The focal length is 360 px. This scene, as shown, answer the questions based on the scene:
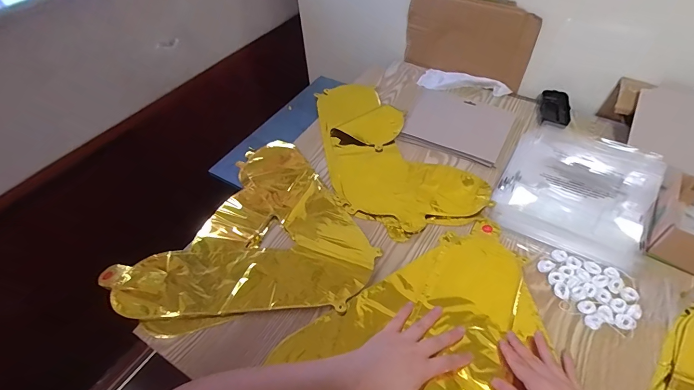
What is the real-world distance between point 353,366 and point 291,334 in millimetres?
111

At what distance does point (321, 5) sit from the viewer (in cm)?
112.9

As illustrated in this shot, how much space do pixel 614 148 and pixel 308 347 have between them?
0.648 meters

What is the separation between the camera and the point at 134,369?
1.240 metres

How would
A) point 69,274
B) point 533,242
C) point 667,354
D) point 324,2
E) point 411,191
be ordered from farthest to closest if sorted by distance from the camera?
point 324,2 → point 69,274 → point 411,191 → point 533,242 → point 667,354

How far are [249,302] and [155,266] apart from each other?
17.0 cm

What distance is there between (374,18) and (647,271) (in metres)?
1.131

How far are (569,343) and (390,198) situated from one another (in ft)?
1.066

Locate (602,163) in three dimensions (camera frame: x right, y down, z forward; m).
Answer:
(0.454, -0.056, 0.639)

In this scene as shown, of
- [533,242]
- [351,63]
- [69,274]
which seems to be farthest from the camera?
[351,63]

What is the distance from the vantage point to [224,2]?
3.281ft

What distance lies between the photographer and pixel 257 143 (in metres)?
0.782

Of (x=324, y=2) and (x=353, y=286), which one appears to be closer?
(x=353, y=286)

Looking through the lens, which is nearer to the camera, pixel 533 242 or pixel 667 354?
pixel 667 354

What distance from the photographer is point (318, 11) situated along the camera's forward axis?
113.6 centimetres

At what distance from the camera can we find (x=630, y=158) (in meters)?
0.643

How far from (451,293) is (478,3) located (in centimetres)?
59.6

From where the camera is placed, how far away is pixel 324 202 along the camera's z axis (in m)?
0.626

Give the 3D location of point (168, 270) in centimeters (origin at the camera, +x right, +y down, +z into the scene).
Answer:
(-27.7, 11.8, 55.7)

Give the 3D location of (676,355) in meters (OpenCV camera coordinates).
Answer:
(0.411, 0.200, 0.448)

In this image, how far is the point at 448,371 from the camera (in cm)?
43.5

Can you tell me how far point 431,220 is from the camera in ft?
1.959

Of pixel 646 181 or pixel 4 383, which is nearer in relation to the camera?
pixel 646 181
